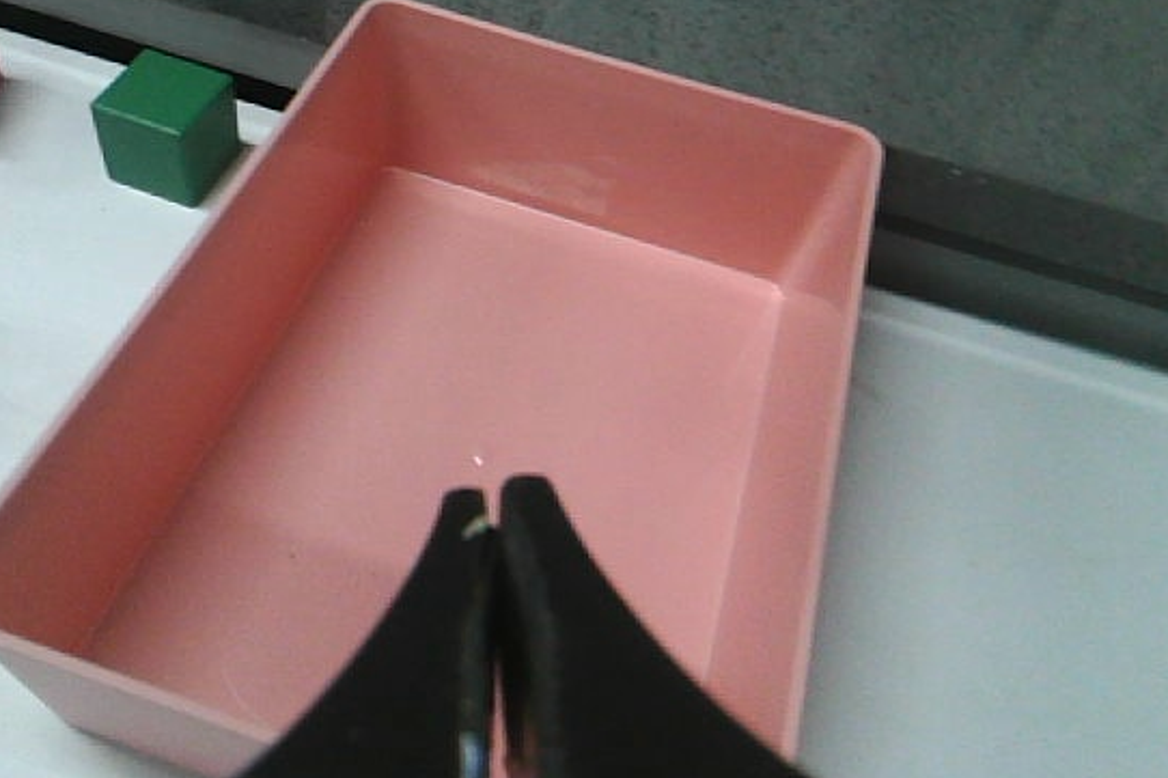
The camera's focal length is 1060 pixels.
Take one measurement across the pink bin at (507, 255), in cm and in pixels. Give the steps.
Real size ~ 24.4 cm
Opposite edges: (111, 359), (831, 463)
Size in the image = sqrt((831 - 111)**2 + (463 - 359)**2) = 727 px
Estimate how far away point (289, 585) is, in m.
0.405
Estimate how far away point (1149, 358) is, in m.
0.523
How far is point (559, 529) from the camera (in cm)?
10.0
